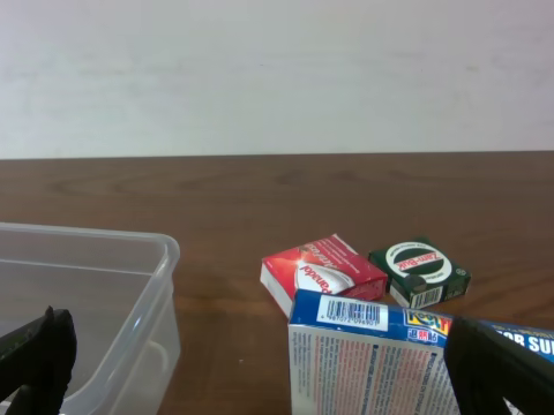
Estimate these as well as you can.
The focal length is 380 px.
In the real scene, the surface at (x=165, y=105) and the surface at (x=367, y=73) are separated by 31 centimeters, point to point.
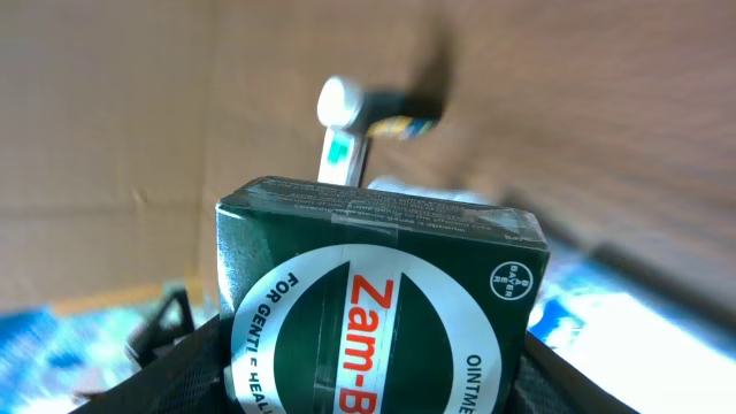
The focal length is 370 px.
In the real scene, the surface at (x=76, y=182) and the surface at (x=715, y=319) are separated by 93 centimeters, point to point.
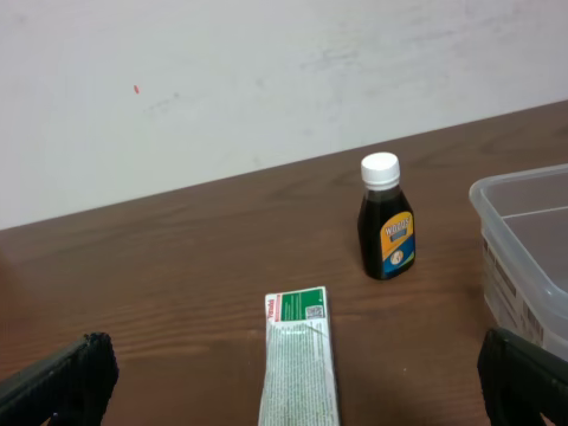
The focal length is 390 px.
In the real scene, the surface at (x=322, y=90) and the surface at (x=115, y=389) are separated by 46 centimeters, point to point.
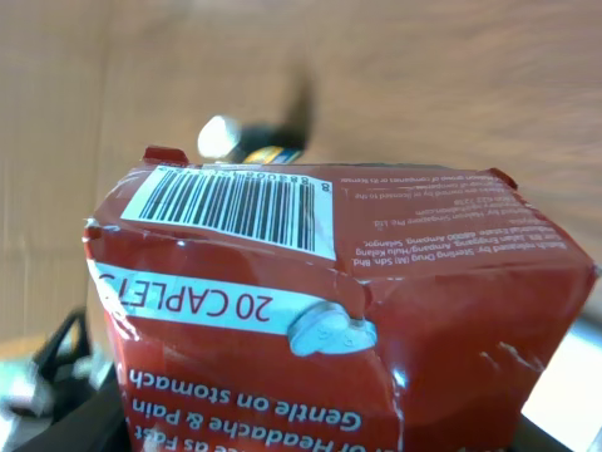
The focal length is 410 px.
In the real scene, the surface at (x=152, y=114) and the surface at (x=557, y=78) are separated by 62 centimeters, point to point.
